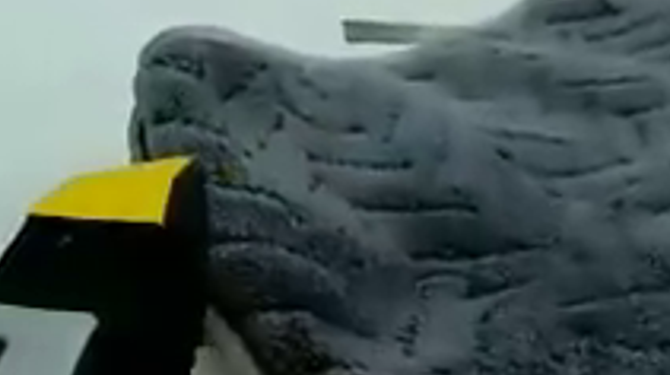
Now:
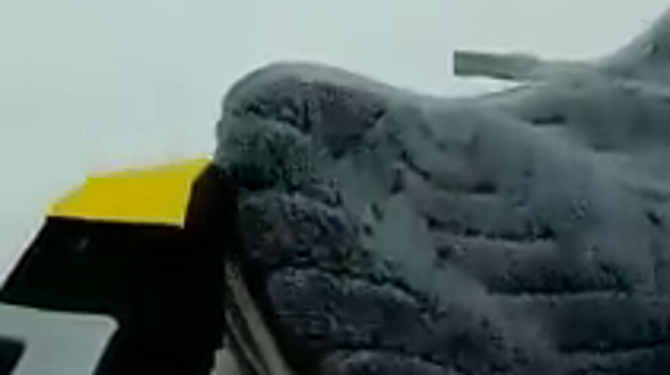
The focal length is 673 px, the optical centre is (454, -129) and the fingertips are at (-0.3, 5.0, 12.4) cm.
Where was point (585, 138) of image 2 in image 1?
[452, 90]
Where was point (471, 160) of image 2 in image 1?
[347, 107]
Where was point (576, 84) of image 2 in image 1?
[449, 44]
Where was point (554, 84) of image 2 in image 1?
[429, 44]
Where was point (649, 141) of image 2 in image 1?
[508, 90]
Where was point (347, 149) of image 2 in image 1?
[233, 94]
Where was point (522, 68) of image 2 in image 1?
[406, 33]
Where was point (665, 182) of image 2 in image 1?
[517, 123]
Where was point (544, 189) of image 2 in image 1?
[408, 130]
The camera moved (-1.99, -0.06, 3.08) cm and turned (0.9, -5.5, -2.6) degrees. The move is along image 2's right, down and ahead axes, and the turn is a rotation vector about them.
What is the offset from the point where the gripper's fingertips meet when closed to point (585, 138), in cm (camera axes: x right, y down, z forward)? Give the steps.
In image 1: (452, 90)
Lens distortion: too large to triangulate
Depth by eye ≈ 17.2 cm
Right of the camera ≈ 3.6 cm
Down from the camera ≈ 7.3 cm
Offset = (right, down, depth) - fingertips = (3.6, 7.3, 17.2) - (-0.3, 5.0, 12.4) = (3.9, 2.3, 4.8) cm
Between the fingers? no
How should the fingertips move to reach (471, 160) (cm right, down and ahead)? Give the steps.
In image 1: (347, 107)
Lens distortion: too large to triangulate
Depth by eye ≈ 14.6 cm
Right of the camera ≈ 0.4 cm
Down from the camera ≈ 6.7 cm
Offset = (right, down, depth) - fingertips = (0.4, 6.7, 14.6) - (-0.3, 5.0, 12.4) = (0.7, 1.7, 2.2) cm
Between the fingers? no
